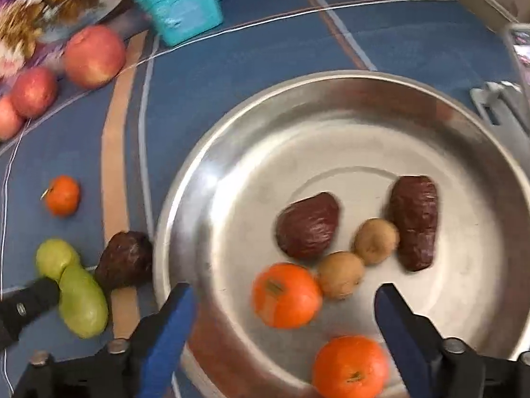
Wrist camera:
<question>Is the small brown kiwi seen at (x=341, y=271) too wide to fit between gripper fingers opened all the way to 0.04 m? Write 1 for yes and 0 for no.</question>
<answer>0</answer>
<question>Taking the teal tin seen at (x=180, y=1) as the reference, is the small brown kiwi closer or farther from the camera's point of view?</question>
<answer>closer</answer>
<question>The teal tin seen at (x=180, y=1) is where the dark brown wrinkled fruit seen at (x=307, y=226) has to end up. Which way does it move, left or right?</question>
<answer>left</answer>
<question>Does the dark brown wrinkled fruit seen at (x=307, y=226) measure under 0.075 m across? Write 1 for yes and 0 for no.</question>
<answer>1</answer>
